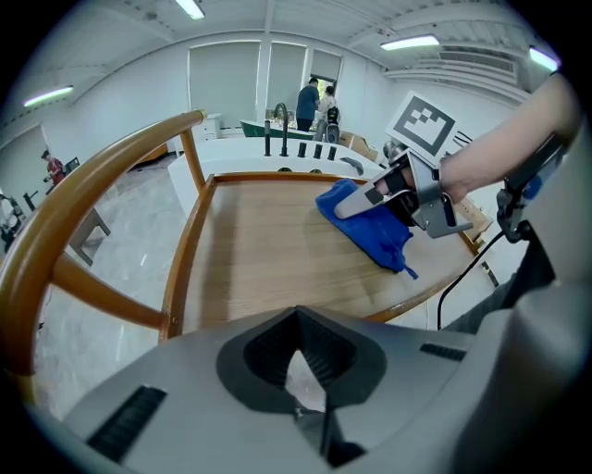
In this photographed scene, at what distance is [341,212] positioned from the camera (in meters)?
0.197

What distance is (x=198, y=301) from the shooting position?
12.3 centimetres

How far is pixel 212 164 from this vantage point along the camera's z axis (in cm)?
66.7

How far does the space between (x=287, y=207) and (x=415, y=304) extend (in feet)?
0.763

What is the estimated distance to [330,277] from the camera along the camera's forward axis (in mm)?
161

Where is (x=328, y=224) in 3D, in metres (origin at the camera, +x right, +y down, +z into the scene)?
(0.053, -0.022, 0.220)

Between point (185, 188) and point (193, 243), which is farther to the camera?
point (185, 188)

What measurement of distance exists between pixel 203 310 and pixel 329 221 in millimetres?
209

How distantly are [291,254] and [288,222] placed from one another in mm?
57

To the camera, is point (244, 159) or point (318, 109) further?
point (318, 109)

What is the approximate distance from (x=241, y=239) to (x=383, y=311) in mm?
194

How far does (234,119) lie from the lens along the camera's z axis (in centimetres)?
257.2

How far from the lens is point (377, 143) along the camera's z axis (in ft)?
10.695

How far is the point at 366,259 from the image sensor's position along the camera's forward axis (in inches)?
7.25

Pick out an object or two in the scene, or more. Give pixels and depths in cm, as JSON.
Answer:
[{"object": "cloth", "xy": [370, 231], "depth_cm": 17.9}]

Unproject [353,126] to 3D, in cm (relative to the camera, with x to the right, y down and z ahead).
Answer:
(153.7, -295.4, 297.0)

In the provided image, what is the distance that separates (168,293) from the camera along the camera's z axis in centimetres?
10.8

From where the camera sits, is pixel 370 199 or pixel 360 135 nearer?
pixel 370 199
